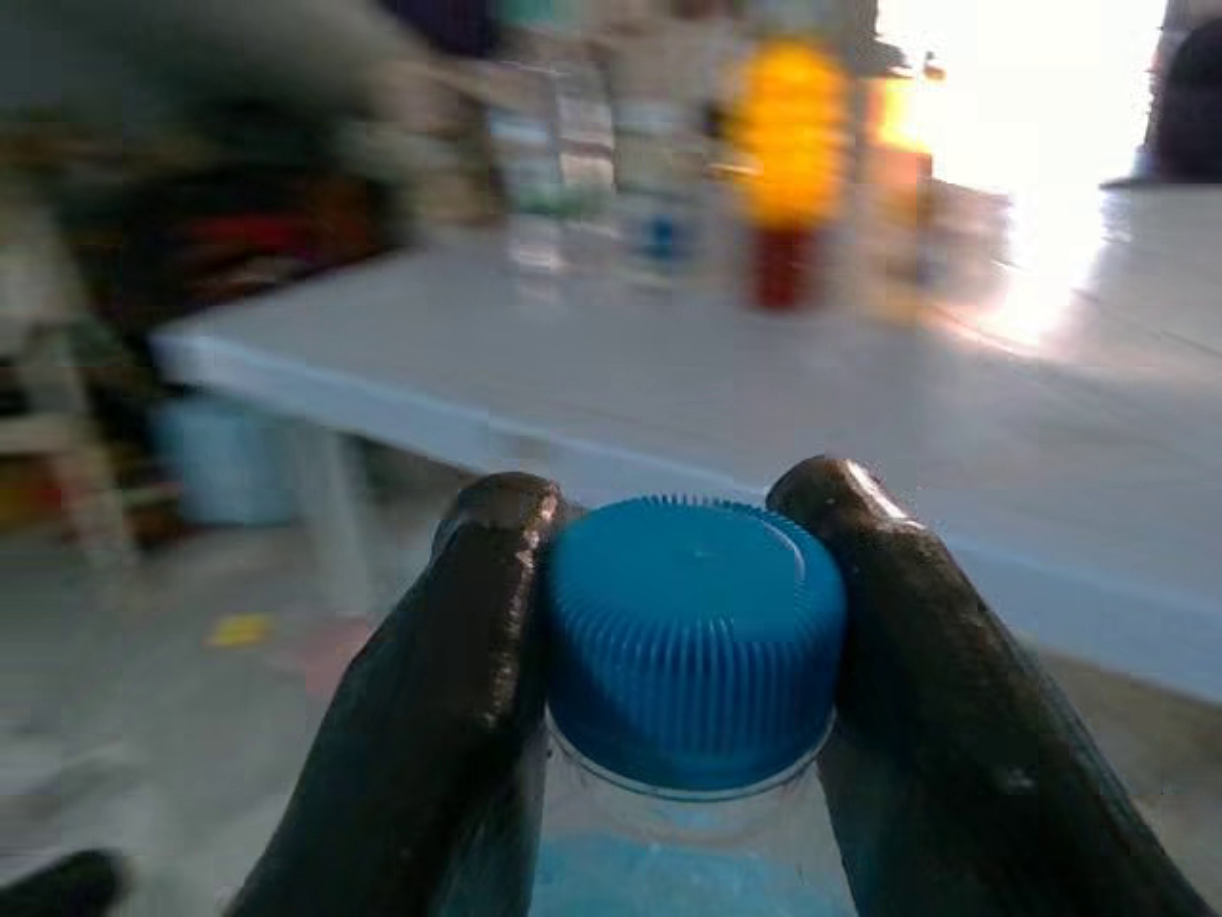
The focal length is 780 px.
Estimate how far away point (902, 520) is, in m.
0.079
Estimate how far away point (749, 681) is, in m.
0.064
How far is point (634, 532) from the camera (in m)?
0.078
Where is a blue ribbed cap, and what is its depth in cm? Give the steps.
Location: (697, 612)
Edges: (554, 643), (841, 643)
Size in the image = 841 − 554 = 287 px
Actual size ≈ 2.5 cm
Distance from the camera = focal length × actual size ÷ size in the image = 780 × 2.5 ÷ 287 = 6.8 cm
